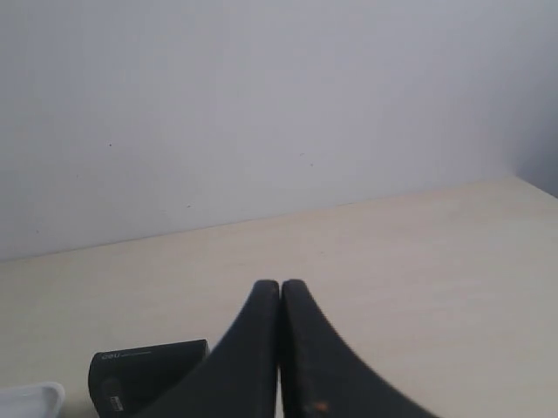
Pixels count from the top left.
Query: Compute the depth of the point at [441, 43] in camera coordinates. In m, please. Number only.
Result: 0.587
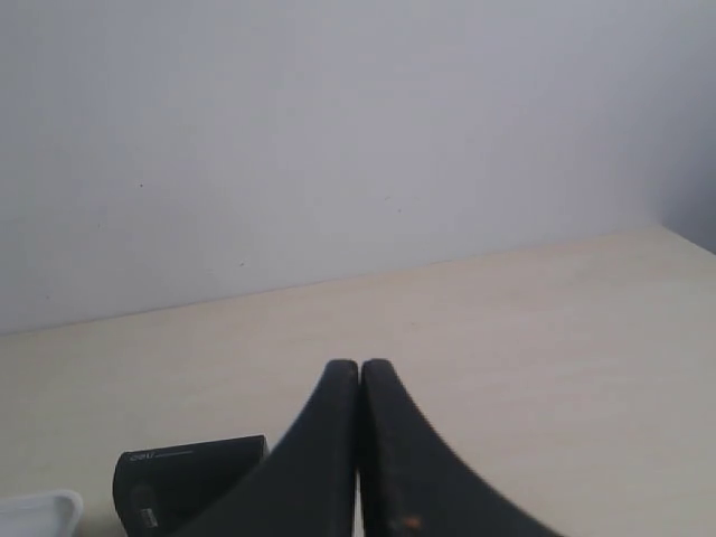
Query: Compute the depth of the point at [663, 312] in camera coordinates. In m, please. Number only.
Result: 0.555
